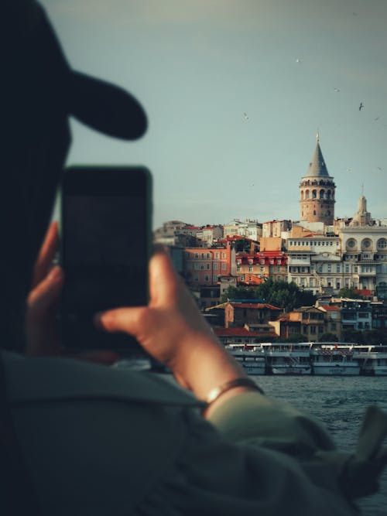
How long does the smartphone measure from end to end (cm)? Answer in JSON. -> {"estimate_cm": 16}
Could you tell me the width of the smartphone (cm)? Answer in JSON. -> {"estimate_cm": 8}
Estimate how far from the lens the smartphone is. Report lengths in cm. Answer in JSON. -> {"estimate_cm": 132}
